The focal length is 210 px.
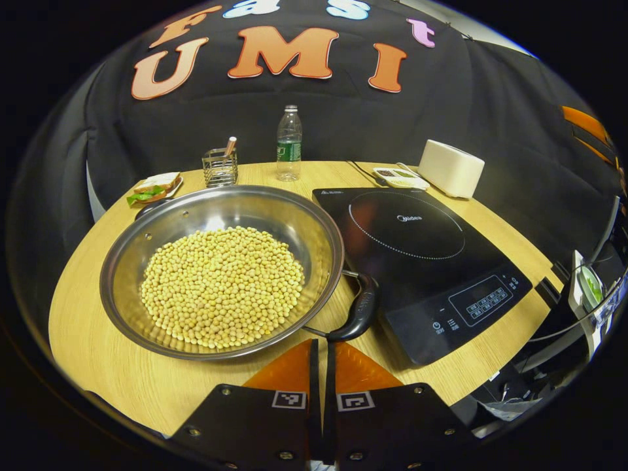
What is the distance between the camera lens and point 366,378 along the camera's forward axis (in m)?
0.081

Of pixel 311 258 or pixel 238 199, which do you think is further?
pixel 238 199

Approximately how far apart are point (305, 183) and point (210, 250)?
13.91 inches

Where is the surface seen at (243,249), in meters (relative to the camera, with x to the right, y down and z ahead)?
(-0.091, 0.020, 0.258)

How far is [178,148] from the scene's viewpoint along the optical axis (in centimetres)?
61.9

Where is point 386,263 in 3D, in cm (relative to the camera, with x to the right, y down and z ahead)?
(8.2, 3.6, 22.4)

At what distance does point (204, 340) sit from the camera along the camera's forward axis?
0.492 ft

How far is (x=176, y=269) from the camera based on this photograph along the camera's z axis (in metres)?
0.218

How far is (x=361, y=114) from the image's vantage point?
2.228ft

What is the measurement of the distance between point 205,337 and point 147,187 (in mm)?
450

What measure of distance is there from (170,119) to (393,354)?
94.8cm

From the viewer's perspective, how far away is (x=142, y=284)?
0.608 feet

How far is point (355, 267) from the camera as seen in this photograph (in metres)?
0.220

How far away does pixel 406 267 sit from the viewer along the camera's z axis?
21.9 centimetres

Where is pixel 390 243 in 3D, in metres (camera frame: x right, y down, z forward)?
(0.097, 0.012, 0.254)

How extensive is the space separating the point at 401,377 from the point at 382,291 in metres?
0.107

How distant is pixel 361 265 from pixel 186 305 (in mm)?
197

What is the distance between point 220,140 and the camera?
25.61 inches

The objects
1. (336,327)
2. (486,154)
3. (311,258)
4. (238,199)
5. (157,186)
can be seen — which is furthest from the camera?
(486,154)

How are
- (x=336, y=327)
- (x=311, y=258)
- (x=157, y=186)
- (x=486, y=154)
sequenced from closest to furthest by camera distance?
(x=336, y=327), (x=311, y=258), (x=157, y=186), (x=486, y=154)

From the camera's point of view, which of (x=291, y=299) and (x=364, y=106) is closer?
(x=291, y=299)

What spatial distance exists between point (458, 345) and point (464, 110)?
1001 mm

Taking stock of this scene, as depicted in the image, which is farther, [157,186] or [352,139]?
[352,139]
